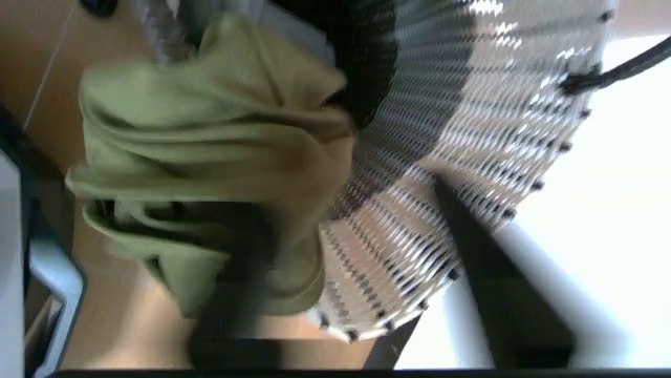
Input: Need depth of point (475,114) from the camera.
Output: It's 36.5 cm away.
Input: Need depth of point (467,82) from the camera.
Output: It's 37.8 cm away.
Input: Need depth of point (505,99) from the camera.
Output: It's 33.3 cm away.
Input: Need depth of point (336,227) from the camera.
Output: It's 38.9 cm away.
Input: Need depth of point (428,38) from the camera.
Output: It's 42.7 cm away.
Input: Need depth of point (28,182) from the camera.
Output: It's 31.7 cm away.
